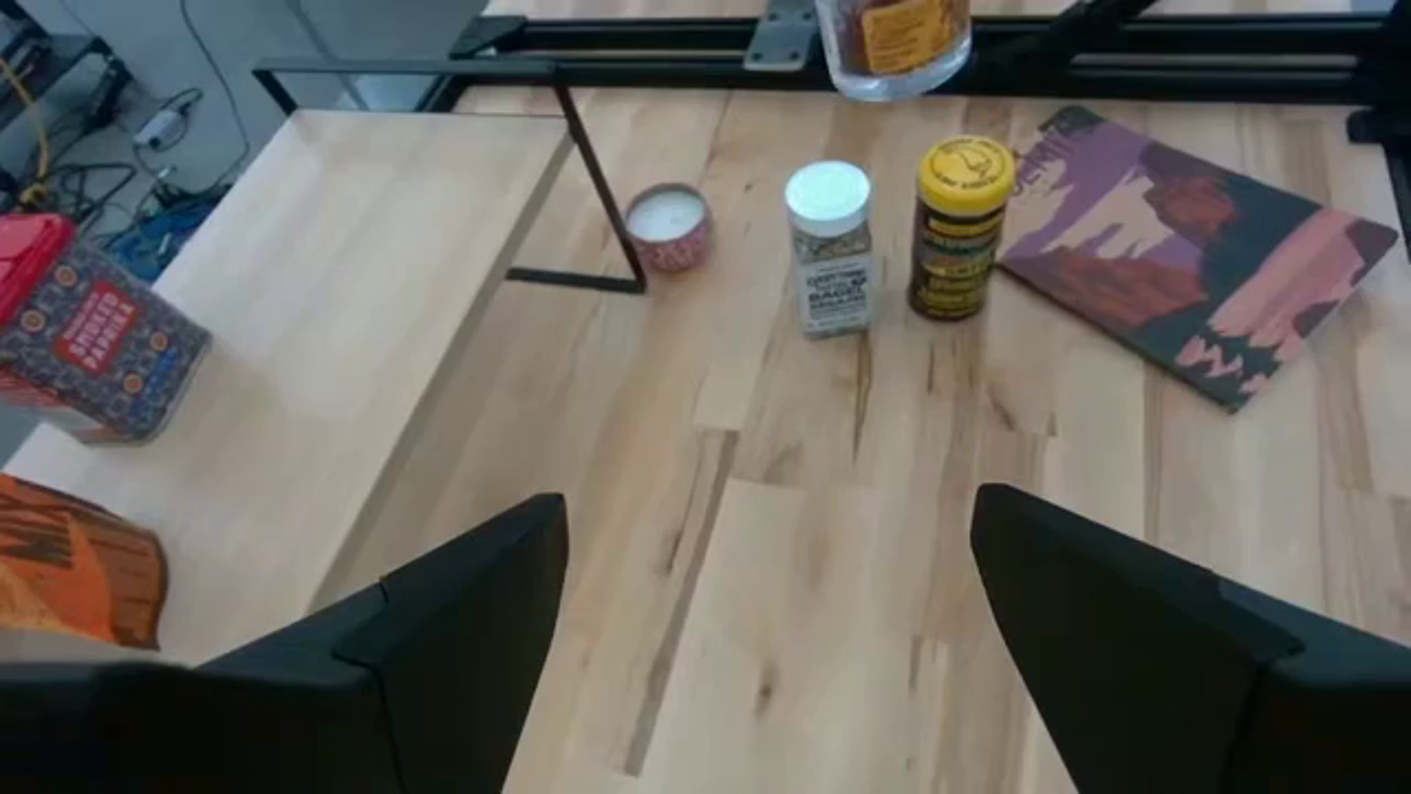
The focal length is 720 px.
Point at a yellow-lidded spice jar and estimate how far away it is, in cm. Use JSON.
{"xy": [966, 164], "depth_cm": 37.0}
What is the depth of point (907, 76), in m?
0.205
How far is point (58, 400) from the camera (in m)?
0.288
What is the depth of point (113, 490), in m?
0.309
